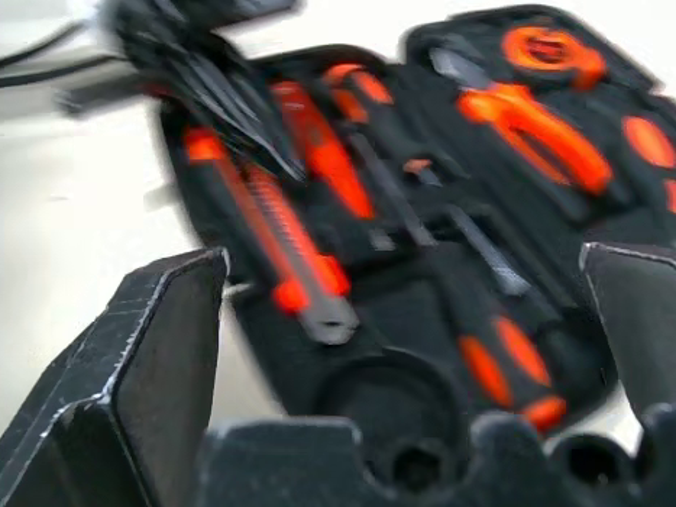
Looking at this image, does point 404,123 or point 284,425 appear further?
point 404,123

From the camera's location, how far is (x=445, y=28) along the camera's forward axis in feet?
1.16

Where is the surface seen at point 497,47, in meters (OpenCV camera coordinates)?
(0.100, -0.129, 0.348)

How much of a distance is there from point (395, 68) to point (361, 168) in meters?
0.08

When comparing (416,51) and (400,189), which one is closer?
(400,189)

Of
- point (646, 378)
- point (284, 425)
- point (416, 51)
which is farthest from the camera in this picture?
point (416, 51)

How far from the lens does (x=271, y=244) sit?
245mm

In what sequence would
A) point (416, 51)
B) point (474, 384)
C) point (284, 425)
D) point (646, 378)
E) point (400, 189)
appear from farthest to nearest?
point (416, 51)
point (400, 189)
point (474, 384)
point (646, 378)
point (284, 425)

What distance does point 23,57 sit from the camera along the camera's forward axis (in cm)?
33.5

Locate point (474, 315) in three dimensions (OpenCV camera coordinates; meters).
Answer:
(0.057, 0.025, 0.233)

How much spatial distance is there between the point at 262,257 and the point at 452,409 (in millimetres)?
99

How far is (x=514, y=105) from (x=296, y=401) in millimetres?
202

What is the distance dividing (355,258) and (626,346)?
0.551 ft

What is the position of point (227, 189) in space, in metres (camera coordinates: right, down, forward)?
(-0.049, -0.029, 0.260)

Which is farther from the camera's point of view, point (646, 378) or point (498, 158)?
point (498, 158)

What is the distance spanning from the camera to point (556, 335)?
9.32 inches

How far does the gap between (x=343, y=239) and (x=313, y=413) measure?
0.08 m

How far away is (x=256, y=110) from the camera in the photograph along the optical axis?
263 millimetres

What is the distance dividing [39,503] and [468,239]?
227 mm

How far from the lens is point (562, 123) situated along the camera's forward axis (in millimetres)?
301

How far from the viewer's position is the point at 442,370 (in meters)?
0.22

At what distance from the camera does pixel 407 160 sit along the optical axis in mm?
289

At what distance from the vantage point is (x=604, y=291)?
0.311 feet
